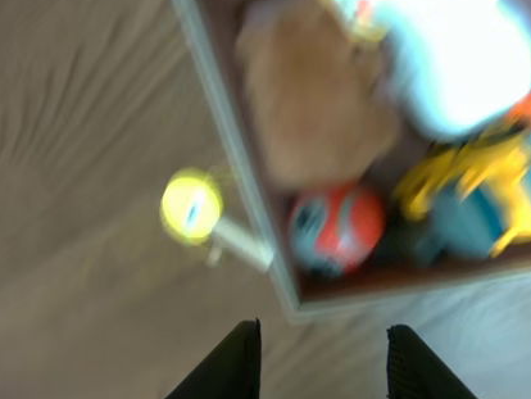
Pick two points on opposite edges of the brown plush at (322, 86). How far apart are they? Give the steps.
Actual size ≈ 7.9 cm
Opposite edges: (251, 106), (382, 71)
Size in pixels = sqrt((382 - 251)^2 + (106 - 71)^2) = 136 px
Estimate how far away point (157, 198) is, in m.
0.342
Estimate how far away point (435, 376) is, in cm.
6.8
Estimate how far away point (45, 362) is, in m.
0.415
